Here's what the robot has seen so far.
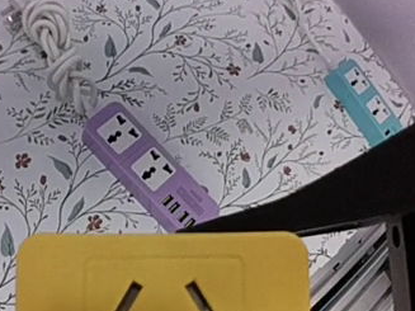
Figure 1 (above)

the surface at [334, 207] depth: 104 millimeters.
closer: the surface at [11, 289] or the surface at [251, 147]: The surface at [11, 289].
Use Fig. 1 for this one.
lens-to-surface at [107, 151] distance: 412 millimeters.
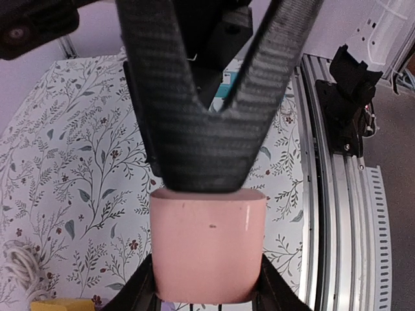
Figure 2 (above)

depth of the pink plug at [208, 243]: 69 millimeters.
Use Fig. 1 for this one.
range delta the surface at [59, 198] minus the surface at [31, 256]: 330 millimeters.
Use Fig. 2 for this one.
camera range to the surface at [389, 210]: 291 millimeters.
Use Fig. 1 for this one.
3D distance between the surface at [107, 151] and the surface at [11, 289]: 163 millimeters.
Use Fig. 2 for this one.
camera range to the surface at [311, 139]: 395 millimeters.
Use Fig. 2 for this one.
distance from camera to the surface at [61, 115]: 426 millimeters.
